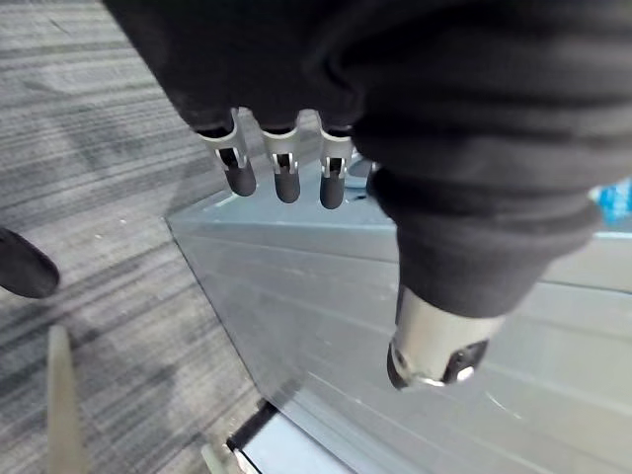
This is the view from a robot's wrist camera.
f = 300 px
- pixel x=329, y=61 vs pixel x=220, y=383 farther: Pixel x=220, y=383.
- est. distance pixel x=263, y=112 to pixel x=329, y=61: 0.03 meters.
- pixel x=84, y=44 camera depth: 0.49 meters.
- farther object (pixel x=134, y=211 | pixel x=263, y=112): Pixel x=134, y=211.
- pixel x=105, y=166 depth from viewpoint: 0.53 meters.
- viewer distance to pixel x=462, y=232: 0.07 meters.
